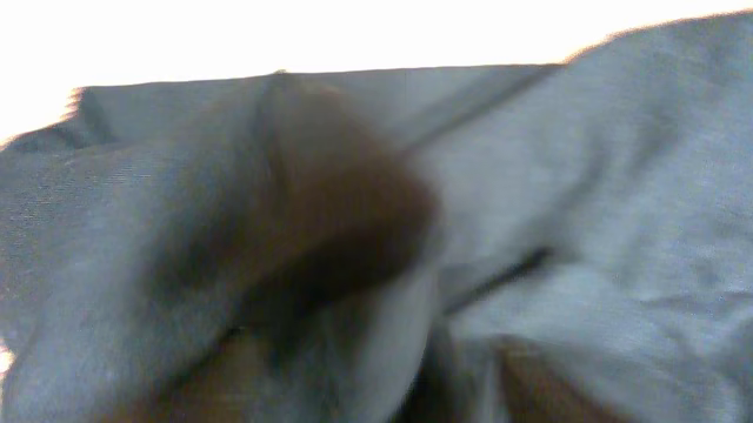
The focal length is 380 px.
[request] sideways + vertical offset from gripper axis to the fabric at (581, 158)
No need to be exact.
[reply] right 9cm / up 2cm
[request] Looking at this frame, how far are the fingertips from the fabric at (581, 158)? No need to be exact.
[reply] 13cm
